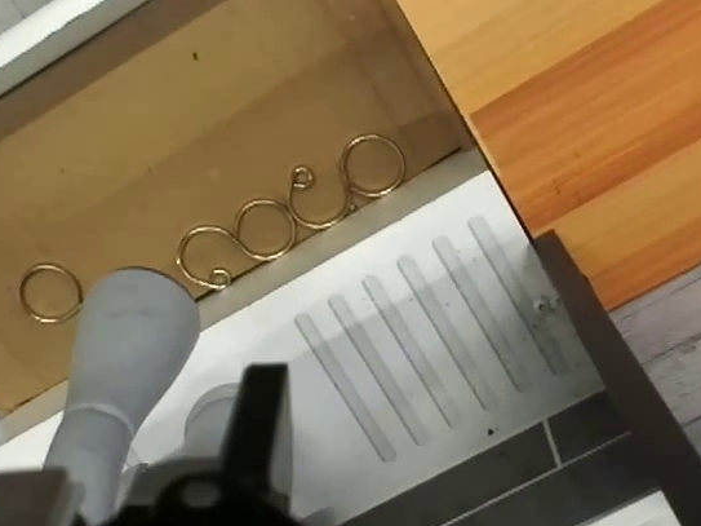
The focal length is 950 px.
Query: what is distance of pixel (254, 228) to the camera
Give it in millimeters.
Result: approximately 522 millimeters
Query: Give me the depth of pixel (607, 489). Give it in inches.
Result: approximately 14 inches
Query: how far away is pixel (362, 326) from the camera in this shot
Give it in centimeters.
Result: approximately 43 centimeters
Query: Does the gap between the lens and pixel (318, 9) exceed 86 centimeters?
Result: no
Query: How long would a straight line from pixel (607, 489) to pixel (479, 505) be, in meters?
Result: approximately 0.06 meters
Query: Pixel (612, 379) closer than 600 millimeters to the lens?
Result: yes
